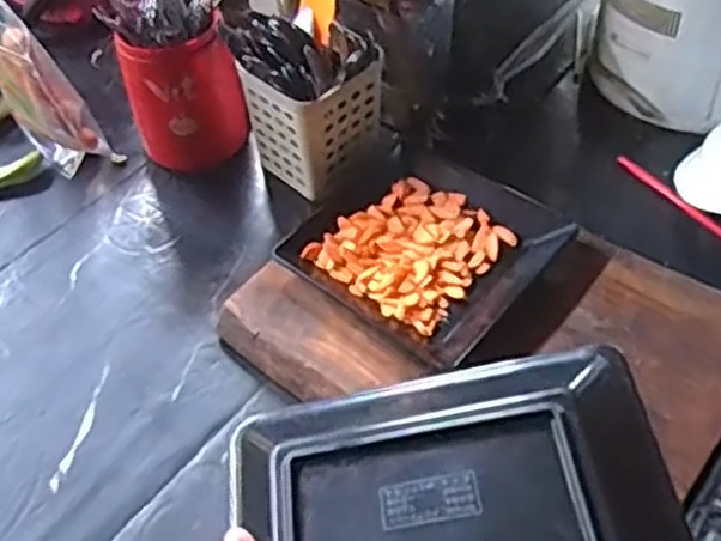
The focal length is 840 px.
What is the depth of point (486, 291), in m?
0.746
